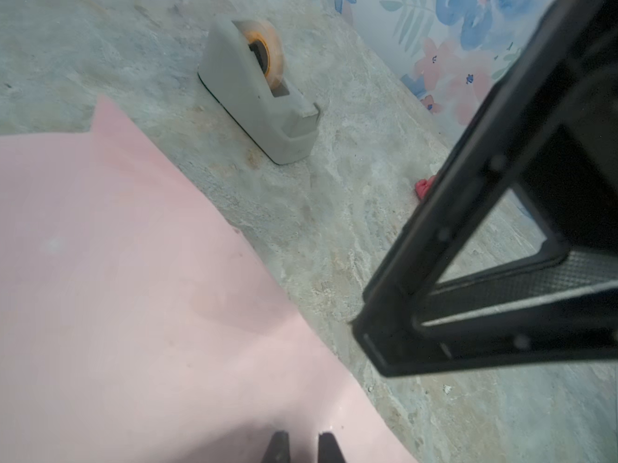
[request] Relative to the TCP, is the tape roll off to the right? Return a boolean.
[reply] False
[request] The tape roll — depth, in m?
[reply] 0.249 m
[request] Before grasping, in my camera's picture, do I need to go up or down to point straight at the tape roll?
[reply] Up
